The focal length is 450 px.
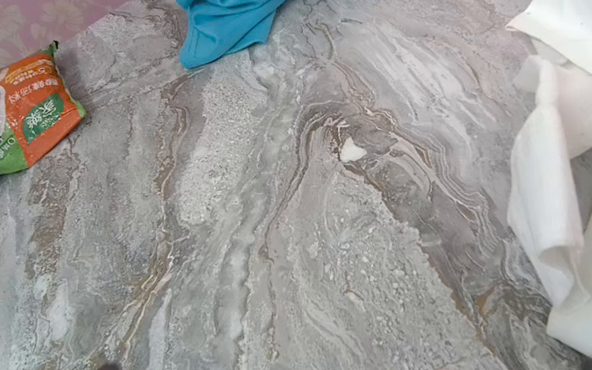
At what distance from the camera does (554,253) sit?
0.171 metres

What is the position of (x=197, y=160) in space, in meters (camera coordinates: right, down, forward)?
(-0.076, -0.021, 0.374)

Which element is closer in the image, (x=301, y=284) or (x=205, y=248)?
(x=301, y=284)

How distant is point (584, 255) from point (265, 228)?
196mm

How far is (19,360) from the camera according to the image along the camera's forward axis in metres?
0.323

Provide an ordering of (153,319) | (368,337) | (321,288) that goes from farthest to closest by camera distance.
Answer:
(153,319)
(321,288)
(368,337)

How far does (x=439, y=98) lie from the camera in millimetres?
334

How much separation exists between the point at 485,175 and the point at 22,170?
390 mm

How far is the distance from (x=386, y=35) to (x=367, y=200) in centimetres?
16.2

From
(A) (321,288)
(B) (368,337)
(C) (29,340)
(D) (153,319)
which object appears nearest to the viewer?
(B) (368,337)

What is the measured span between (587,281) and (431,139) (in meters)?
0.129

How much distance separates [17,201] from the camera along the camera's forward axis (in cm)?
40.9

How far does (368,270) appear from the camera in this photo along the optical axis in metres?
0.280

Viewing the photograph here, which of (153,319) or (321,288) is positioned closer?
(321,288)

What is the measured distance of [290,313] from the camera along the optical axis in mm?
282

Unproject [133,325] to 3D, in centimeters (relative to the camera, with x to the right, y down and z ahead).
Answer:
(-10.0, 8.0, 31.2)

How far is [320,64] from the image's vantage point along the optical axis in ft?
1.287

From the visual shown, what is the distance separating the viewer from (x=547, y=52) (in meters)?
0.294

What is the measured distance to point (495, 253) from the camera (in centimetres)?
26.1

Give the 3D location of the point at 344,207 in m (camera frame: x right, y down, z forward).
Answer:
(0.035, 0.013, 0.309)

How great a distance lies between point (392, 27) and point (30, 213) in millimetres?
336

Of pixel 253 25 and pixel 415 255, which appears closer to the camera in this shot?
pixel 415 255
